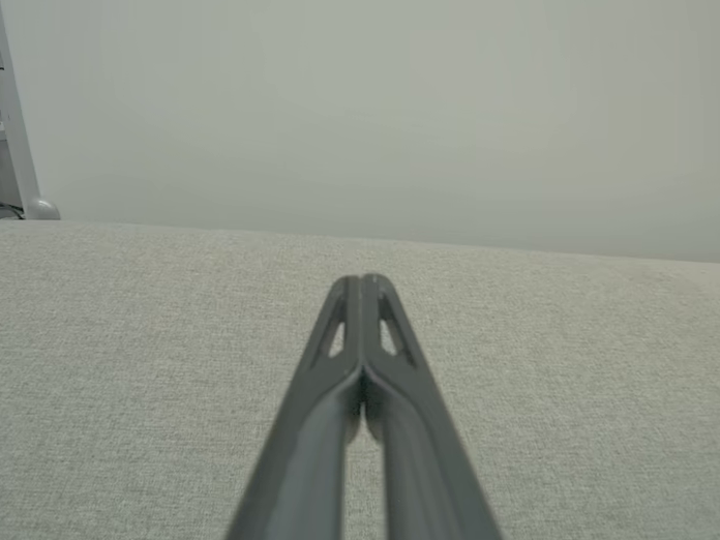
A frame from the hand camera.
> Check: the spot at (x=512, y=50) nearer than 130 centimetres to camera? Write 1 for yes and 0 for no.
1
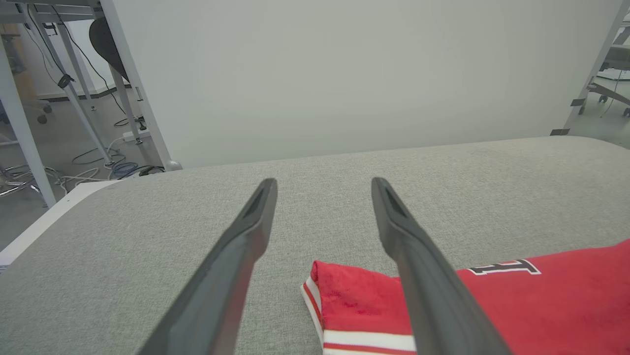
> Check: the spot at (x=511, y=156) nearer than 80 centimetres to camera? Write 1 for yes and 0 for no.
1
